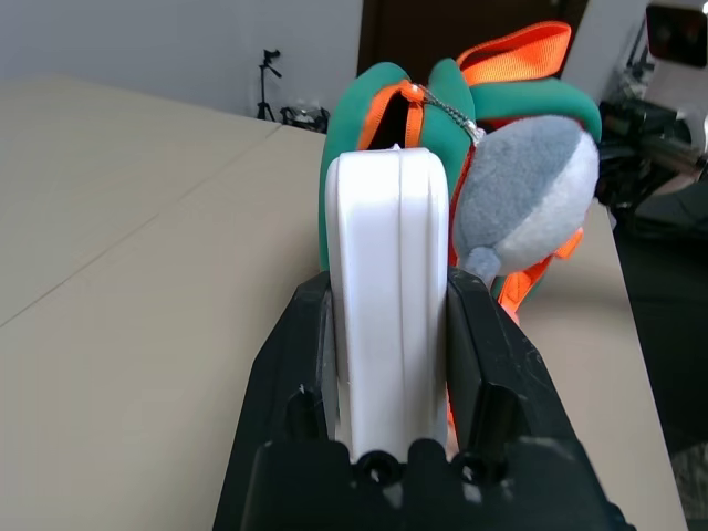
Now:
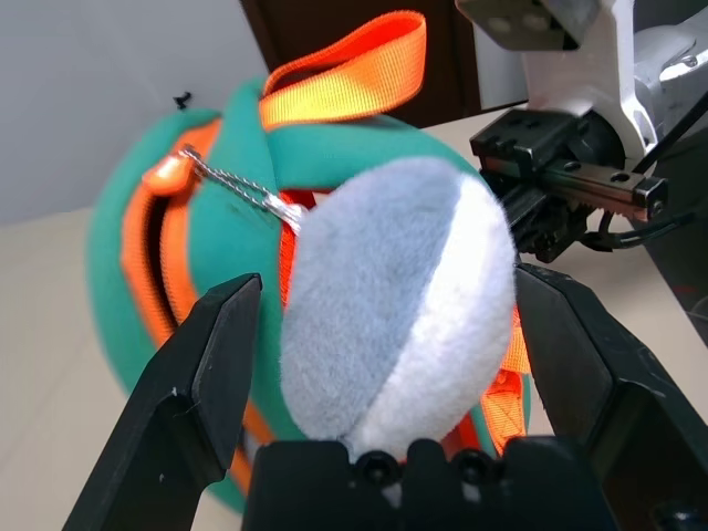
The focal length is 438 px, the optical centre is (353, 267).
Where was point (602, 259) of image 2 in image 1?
[608, 296]
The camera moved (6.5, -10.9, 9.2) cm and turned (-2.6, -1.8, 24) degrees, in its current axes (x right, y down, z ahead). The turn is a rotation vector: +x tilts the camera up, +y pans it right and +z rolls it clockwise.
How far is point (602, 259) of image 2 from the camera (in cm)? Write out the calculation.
In image 1: (608, 296)
Lens distortion: small
Without the rotation = (608, 296) rotated by (2.6, 1.8, -24) degrees = (613, 166)
Disparity in y = 166 − 259 = -93 px
Pixels from centre = 166 − 267 = -101 px
Depth = (focal length × move down − pixels from centre × move ahead) / disparity = (438 × (-10.9) − (-101) × 9.2) / (-93) = (-4774.2 − (-929.2)) / (-93) = -3845 / (-93) = 41.3 cm
